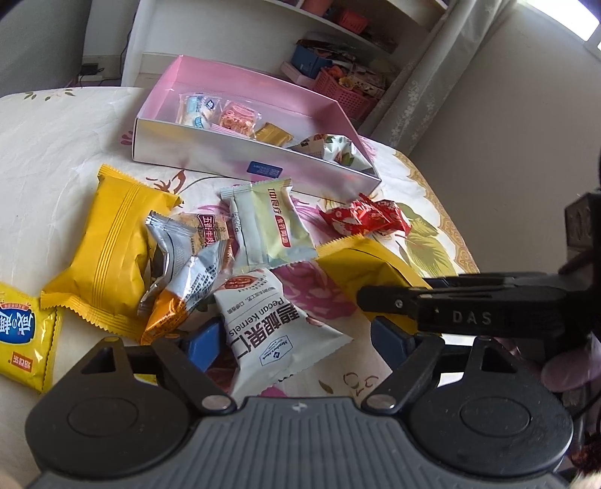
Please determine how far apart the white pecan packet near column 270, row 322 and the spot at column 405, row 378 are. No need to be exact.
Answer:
3 inches
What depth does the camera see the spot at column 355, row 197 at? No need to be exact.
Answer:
12 inches
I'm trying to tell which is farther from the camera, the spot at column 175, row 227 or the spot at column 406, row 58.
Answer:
the spot at column 406, row 58
